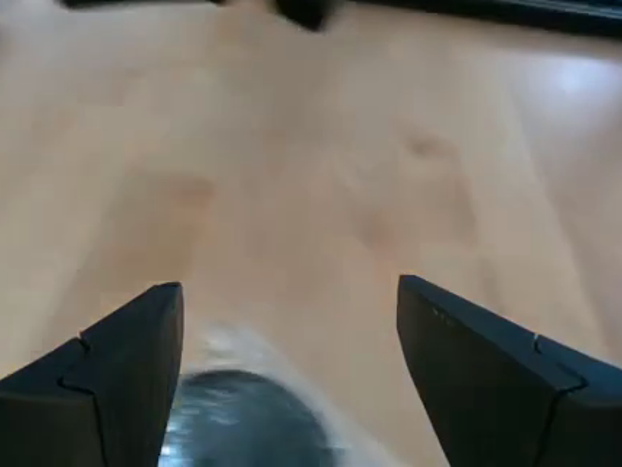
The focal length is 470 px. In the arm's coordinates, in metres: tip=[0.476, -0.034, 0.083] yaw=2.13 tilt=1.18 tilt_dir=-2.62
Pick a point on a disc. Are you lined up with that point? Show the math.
Disc: at (240, 416)
Where the gripper would land, going straight down: (253, 435)
Error right in the image ≈ -0.004 m
Error up in the image ≈ 0.006 m
Image right, in the arm's axes = (cos(yaw), sin(yaw)) = (cos(2.13), sin(2.13)) = (-0.531, 0.848)
Image up, in the arm's axes = (-sin(yaw), cos(yaw)) = (-0.848, -0.531)
Move = error right × image right + error up × image up = -0.004 × (-0.531, 0.848) + 0.006 × (-0.848, -0.531) = (-0.003, -0.007) m
Target = tip + move = (0.476, -0.034) + (-0.003, -0.007) = (0.473, -0.041) m
Length of the move = √((-0.003)² + (-0.007)²) = 0.008 m
Lined up (within 0.02 m)? 0.008 < 0.02, so yes
